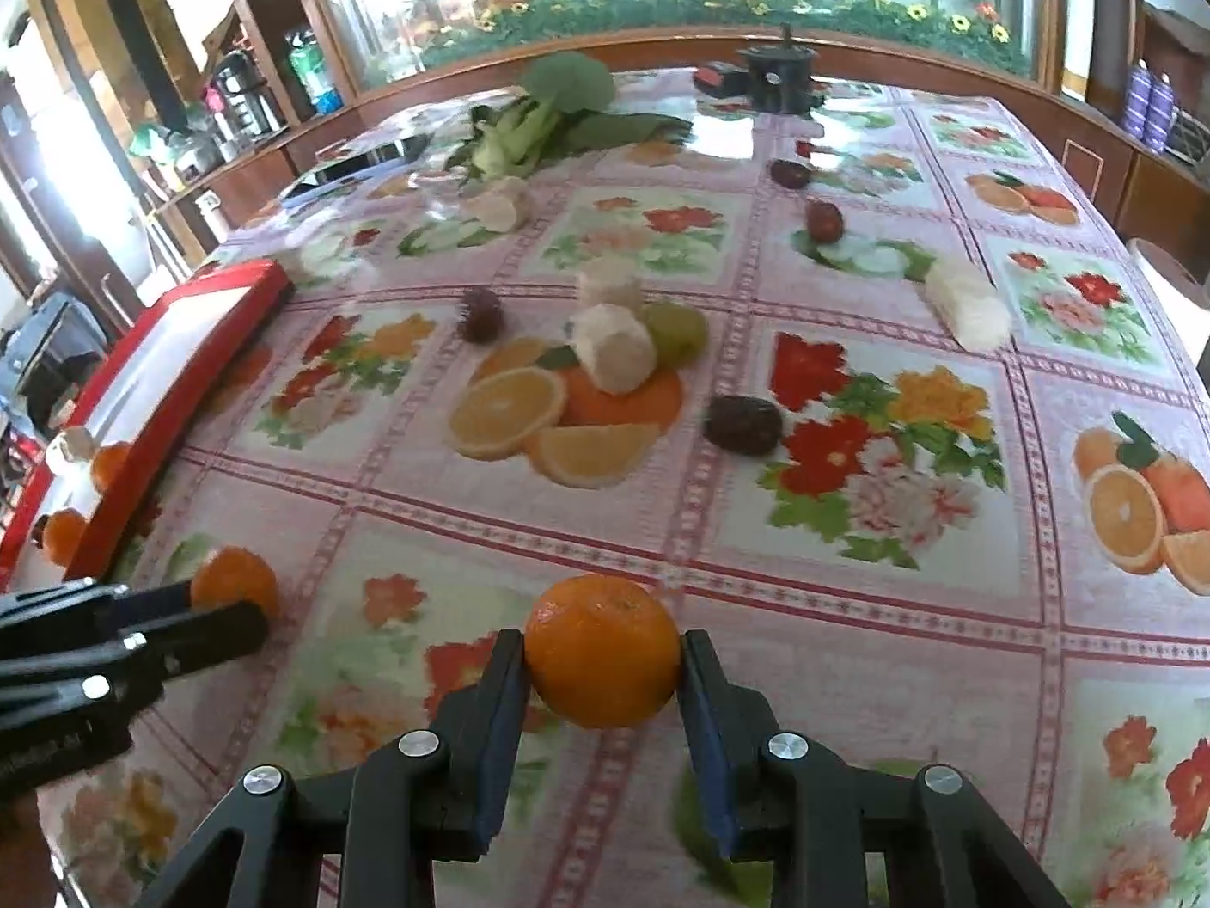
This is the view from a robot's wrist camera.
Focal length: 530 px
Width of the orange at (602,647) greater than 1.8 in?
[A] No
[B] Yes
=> A
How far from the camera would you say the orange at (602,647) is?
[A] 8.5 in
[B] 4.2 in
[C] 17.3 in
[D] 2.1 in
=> B
